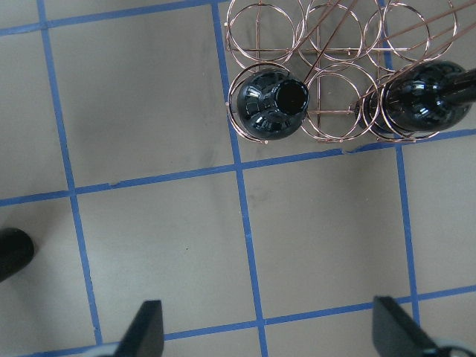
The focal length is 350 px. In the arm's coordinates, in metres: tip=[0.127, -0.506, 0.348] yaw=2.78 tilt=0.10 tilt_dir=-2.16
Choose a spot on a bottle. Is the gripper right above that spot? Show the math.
Bottle: pixel (271, 98)
Where the gripper would land: (243, 214)
Gap right in the picture ≈ 0.017 m
Gap up in the picture ≈ 0.116 m
Picture right, in the arm's axes = (cos(yaw), sin(yaw)) = (cos(2.78), sin(2.78)) = (-0.935, 0.354)
Picture up, in the arm's axes = (-sin(yaw), cos(yaw)) = (-0.354, -0.935)
Move = gap right × picture right + gap up × picture up = 0.017 × (-0.935, 0.354) + 0.116 × (-0.354, -0.935) = (-0.057, -0.102) m
New position = tip + move = (0.127, -0.506) + (-0.057, -0.102) = (0.070, -0.608) m
Distance to move = √((-0.057)² + (-0.102)²) = 0.117 m
Lined up (within 0.02 m)? 0.117 ≥ 0.02, so no
